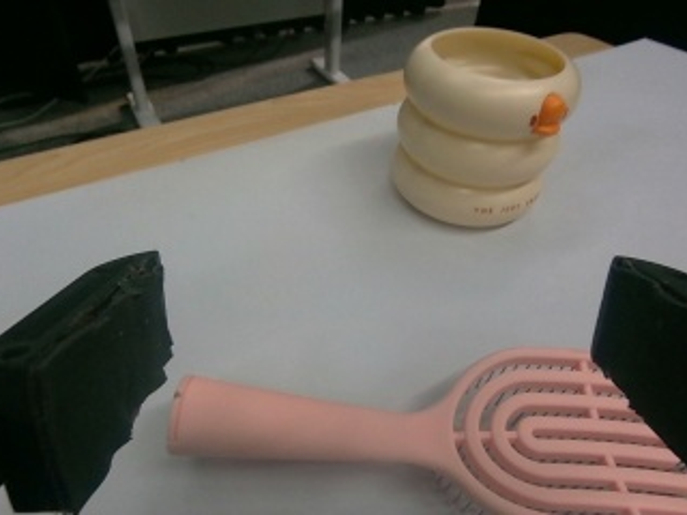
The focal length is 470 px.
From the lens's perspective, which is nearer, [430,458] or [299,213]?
[430,458]

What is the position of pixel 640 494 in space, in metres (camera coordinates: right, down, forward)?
(0.102, 0.081, 0.160)

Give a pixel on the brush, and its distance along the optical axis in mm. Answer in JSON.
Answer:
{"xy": [333, 425], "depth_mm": 181}

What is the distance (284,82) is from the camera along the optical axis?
183.5 cm

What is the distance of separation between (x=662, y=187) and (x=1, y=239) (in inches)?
18.18

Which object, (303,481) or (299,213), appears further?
(299,213)

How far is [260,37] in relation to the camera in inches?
84.89

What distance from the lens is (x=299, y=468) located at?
19.4 cm

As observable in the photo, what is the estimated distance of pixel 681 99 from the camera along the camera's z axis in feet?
1.53

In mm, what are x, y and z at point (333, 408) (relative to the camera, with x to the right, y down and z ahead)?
(-4, 60, 186)

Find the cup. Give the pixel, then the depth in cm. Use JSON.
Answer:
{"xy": [484, 121], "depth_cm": 25.3}

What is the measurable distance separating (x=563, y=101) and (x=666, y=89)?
1.087 ft

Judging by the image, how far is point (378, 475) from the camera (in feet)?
0.64

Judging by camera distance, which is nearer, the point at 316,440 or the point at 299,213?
the point at 316,440

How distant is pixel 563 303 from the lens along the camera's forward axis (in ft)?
0.88

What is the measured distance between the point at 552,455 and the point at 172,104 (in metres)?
1.76

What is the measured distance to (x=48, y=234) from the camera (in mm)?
287

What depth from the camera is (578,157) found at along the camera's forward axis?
38.1 centimetres

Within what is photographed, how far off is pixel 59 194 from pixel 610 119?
0.47 metres
